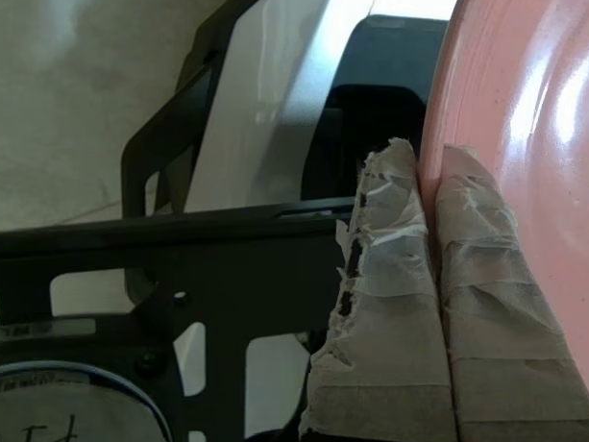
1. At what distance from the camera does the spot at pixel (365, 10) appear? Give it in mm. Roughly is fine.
467 mm.
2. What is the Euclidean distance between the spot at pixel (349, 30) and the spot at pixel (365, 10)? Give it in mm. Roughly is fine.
20 mm.
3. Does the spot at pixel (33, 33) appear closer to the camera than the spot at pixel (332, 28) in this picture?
No.
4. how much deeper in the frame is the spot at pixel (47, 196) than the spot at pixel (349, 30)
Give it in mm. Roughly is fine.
229 mm.
